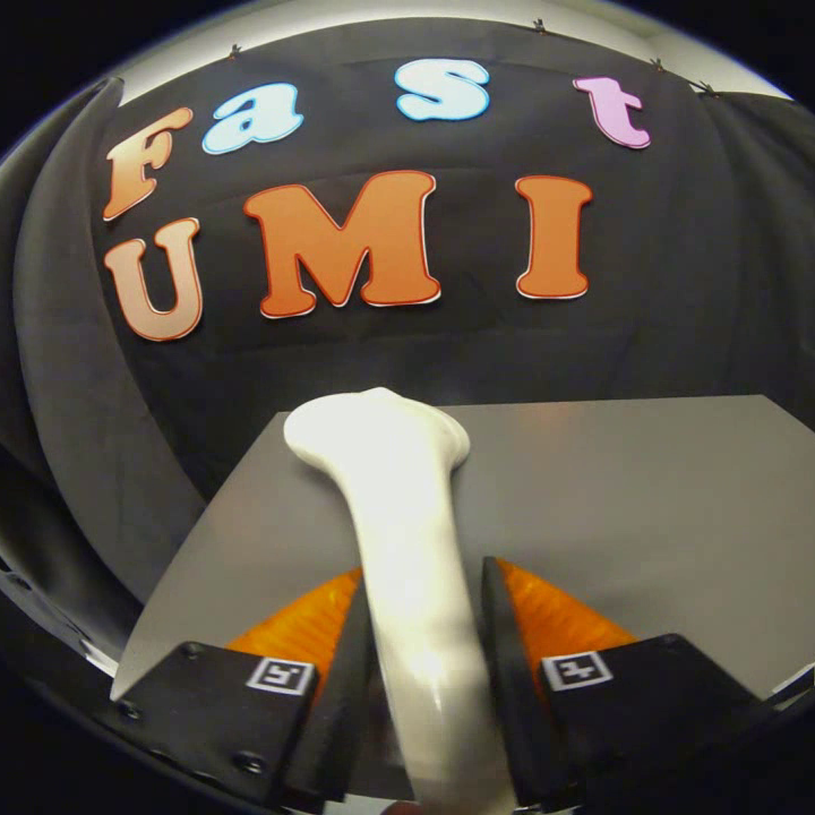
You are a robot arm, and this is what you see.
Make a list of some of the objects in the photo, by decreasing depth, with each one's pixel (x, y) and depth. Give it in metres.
orange letter: [552, 271], 0.755 m
orange letter: [385, 222], 0.655 m
orange letter: [174, 238], 0.591 m

